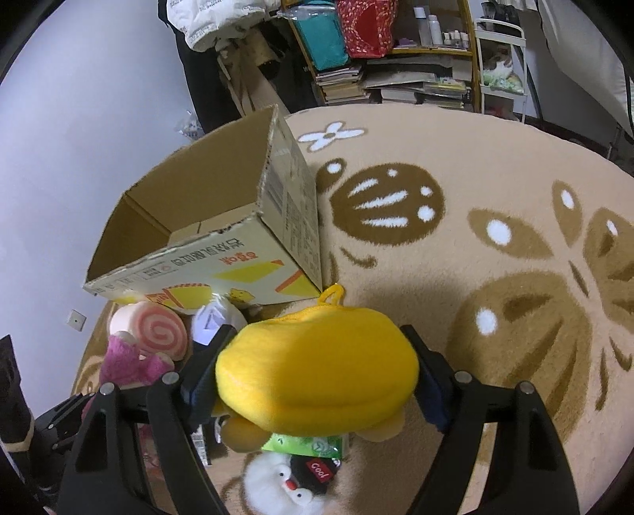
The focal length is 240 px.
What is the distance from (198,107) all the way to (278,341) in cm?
115.5

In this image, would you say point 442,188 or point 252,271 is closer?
point 252,271

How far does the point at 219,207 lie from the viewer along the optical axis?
29.7 centimetres

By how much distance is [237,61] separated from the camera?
28.19 inches

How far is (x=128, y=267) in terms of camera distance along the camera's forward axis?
0.144 m

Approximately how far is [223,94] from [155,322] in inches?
40.17

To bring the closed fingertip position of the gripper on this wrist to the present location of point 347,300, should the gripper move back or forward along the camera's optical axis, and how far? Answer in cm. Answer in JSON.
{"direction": "forward", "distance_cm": 6.9}

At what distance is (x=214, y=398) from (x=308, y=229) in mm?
154

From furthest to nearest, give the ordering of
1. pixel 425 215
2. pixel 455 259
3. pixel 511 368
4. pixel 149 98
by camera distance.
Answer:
pixel 149 98
pixel 425 215
pixel 455 259
pixel 511 368

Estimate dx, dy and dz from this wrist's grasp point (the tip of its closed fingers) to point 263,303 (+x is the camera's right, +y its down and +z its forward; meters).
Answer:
(-0.049, 0.000, 0.084)

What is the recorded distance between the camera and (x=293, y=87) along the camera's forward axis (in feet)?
3.034

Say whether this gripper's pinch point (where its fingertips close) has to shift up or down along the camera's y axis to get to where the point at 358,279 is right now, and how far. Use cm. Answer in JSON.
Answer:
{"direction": "up", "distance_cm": 2.2}

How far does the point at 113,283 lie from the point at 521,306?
35.0cm

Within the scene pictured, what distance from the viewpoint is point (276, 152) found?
0.155m

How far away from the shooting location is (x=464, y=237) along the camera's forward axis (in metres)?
0.186

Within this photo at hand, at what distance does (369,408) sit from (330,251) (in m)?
0.171

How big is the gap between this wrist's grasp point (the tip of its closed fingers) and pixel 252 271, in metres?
0.065

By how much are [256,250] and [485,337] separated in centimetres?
17.2

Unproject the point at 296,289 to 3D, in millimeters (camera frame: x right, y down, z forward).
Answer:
(-17, 21, 192)

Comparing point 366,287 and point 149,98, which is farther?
point 149,98

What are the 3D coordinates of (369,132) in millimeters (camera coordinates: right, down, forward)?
(75, -188, 312)

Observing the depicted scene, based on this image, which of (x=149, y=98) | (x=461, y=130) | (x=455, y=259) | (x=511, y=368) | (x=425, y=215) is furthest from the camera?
(x=149, y=98)

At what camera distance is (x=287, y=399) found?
6.6cm

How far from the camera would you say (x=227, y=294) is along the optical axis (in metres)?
0.193

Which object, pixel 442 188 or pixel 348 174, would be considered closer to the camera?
pixel 442 188

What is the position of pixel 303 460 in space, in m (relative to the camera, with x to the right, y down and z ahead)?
(-0.010, 0.130, 0.122)

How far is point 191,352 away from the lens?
0.222m
